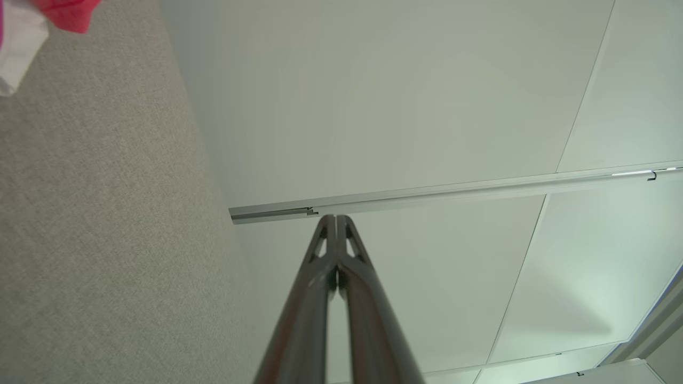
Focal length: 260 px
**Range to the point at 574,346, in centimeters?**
132.3cm.

